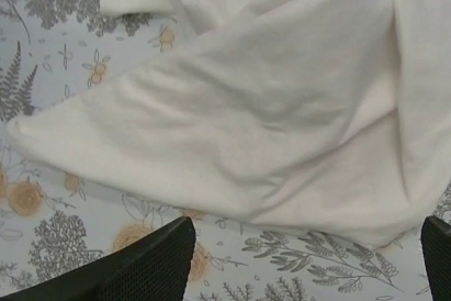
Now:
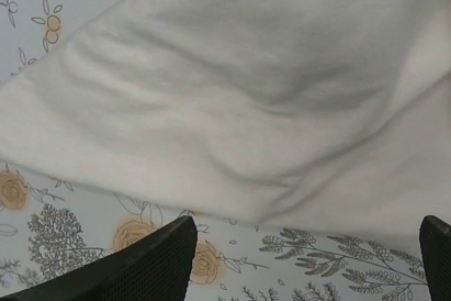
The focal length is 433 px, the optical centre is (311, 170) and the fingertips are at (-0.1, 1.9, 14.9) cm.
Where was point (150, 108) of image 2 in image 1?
[177, 125]
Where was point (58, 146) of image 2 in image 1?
[90, 155]
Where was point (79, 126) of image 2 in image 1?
[113, 139]
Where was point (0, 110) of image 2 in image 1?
[49, 123]
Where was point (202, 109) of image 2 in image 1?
[218, 125]
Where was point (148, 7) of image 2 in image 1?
[199, 48]
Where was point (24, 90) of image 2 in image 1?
[75, 108]
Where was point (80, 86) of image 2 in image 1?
[125, 106]
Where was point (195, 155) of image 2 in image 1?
[205, 162]
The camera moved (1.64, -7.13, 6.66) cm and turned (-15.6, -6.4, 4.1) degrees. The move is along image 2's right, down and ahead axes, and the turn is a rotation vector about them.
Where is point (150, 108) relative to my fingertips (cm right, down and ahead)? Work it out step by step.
Same point in image 1: (177, 125)
Lens distortion: small
Corrected for the turn = (177, 125) rotated by (15.6, 6.4, -4.1) degrees = (215, 11)
Disparity in y = 11 - 108 = -97 px
Pixels from centre = 11 - 170 = -159 px
Depth = (focal length * move down - pixels from centre * move ahead) / disparity = (433 * (-7.13) - (-159) * 6.66) / (-97) = (-3087.29 - (-1058.94)) / (-97) = -2028.35 / (-97) = 20.9 cm
Right of the camera = (x - centre x) * depth / focal length = (150 - 311) * 20.9 / 433 = -7.8 cm
Down from the camera = (y - centre y) * depth / focal length = (108 - 170) * 20.9 / 433 = -3.0 cm
From the fingertips = (right, down, depth) - fingertips = (-7.8, -3.0, 20.9) - (-0.1, 1.9, 14.9) = (-7.7, -4.9, 6.0) cm
Between the fingers? no
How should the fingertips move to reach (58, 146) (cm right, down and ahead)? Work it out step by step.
Same point in image 1: (90, 155)
Lens distortion: small
Corrected for the turn = (90, 155) rotated by (15.6, 6.4, -4.1) degrees = (136, 51)
Disparity in y = 51 - 146 = -95 px
Pixels from centre = 51 - 170 = -119 px
Depth = (focal length * move down - pixels from centre * move ahead) / disparity = (433 * (-7.13) - (-119) * 6.66) / (-95) = (-3087.29 - (-792.54)) / (-95) = -2294.75 / (-95) = 24.2 cm
Right of the camera: about -14.3 cm
Down from the camera: about -1.4 cm
From the fingertips = (right, down, depth) - fingertips = (-14.3, -1.4, 24.2) - (-0.1, 1.9, 14.9) = (-14.2, -3.3, 9.3) cm
Between the fingers? no
